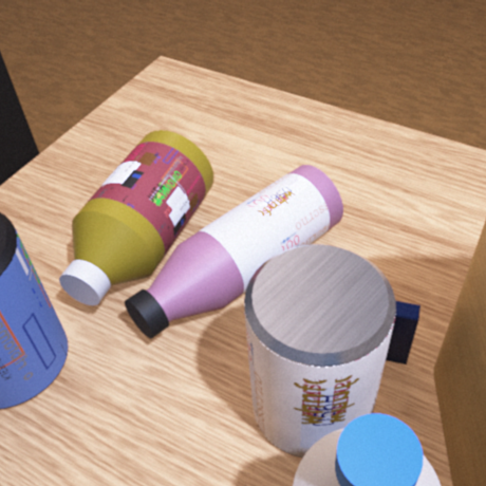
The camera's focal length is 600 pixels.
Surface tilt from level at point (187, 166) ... 47°
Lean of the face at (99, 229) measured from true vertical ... 53°
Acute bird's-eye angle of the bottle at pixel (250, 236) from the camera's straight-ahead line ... 52°
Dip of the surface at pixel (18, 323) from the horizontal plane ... 90°
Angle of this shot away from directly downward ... 43°
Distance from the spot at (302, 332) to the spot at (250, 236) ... 5.4 inches
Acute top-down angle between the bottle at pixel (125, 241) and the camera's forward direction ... 27°
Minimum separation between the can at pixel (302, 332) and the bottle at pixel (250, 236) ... 1.8 inches
